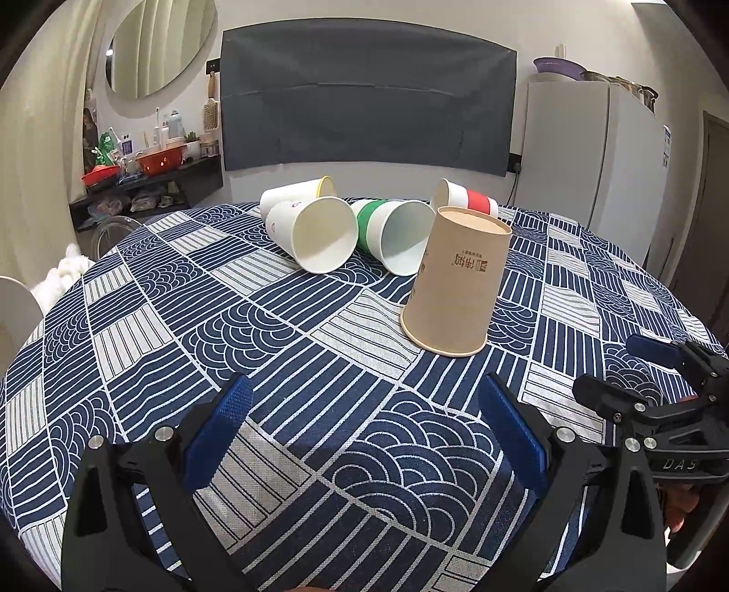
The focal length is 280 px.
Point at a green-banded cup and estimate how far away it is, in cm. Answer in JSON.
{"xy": [394, 235], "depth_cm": 30.6}
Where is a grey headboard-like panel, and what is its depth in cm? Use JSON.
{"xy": [365, 96], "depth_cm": 81.6}
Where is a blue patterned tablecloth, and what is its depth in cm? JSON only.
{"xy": [228, 328], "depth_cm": 19.7}
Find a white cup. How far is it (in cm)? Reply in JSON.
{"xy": [315, 232], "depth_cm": 25.7}
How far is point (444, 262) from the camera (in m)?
0.161
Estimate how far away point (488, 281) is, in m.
0.160
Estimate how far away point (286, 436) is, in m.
0.130
